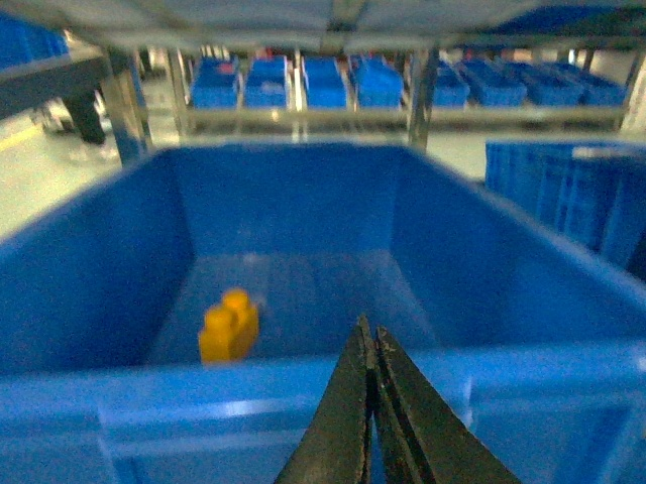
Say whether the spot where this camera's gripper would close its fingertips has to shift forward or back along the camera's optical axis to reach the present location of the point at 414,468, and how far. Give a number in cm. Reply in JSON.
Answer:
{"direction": "back", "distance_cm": 3.1}

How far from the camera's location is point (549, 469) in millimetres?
188

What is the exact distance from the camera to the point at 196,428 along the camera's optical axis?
134 mm

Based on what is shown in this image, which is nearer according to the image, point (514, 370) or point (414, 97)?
point (514, 370)

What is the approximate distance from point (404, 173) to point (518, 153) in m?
0.42

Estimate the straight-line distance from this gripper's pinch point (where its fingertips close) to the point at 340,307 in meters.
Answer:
0.41

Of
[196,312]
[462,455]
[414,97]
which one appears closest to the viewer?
[462,455]

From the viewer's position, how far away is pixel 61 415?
13.1 cm

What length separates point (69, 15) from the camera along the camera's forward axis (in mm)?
529

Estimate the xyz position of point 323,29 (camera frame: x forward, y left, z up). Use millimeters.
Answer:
(619, 15, 340)

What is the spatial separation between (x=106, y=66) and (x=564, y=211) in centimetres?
91.2

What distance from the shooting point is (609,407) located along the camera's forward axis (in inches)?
6.64

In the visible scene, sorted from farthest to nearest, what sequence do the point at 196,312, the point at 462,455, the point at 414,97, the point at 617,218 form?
1. the point at 414,97
2. the point at 617,218
3. the point at 196,312
4. the point at 462,455

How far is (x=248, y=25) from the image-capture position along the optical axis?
0.60 meters

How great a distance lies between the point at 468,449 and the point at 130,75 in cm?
97.6

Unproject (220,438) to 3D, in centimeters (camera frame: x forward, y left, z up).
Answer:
(13.7, 3.8, -6.3)

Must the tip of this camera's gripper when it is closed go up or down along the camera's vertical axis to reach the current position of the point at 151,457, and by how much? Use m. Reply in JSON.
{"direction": "down", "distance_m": 0.049}

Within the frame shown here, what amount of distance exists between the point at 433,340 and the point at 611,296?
0.840 feet

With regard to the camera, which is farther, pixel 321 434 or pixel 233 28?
pixel 233 28

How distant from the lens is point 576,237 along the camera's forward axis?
67.8 centimetres

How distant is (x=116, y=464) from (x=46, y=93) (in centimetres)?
72.1

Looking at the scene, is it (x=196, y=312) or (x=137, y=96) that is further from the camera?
(x=137, y=96)

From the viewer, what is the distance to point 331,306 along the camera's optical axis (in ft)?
1.68

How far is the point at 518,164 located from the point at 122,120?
859 millimetres

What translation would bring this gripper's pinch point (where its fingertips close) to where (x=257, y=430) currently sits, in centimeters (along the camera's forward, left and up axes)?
(3.7, 3.4, -3.7)

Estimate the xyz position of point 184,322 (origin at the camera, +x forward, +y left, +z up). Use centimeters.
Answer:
(47.8, 17.4, -8.2)

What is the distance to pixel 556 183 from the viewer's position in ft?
2.38
